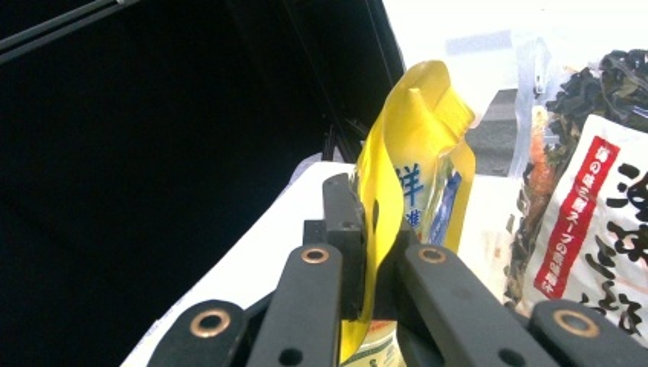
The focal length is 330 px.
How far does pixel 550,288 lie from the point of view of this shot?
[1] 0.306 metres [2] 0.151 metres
2
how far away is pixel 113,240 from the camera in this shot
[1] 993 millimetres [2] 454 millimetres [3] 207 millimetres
1
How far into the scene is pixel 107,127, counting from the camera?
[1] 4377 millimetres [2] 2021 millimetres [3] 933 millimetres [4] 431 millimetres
3
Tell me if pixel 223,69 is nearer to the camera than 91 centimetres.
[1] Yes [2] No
2
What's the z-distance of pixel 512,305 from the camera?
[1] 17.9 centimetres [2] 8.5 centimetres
1
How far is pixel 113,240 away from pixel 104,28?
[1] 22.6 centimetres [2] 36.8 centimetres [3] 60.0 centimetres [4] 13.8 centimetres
3
